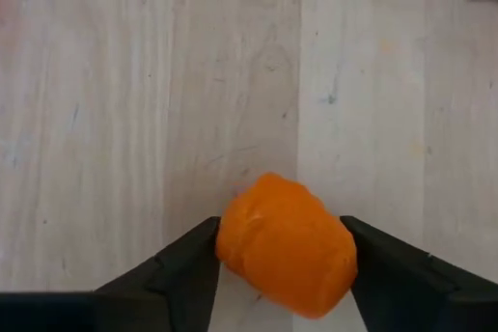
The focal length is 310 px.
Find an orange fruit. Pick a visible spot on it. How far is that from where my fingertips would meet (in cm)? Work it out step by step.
Where the fingertips would meet: at (278, 228), depth ≈ 10.9 cm
Orange fruit: at (289, 243), depth ≈ 8.0 cm
Ahead = object depth − fingertip depth = 8.0 − 10.9 = -2.9 cm
Right of the fingertips ≈ 0.0 cm
Down from the fingertips ≈ -0.1 cm
Straight-line distance = √(ahead² + right² + down²) = √((-2.9)² + 0.0² + (-0.1)²) = 2.9 cm
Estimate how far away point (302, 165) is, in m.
0.116
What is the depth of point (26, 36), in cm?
11.9
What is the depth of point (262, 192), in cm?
9.0
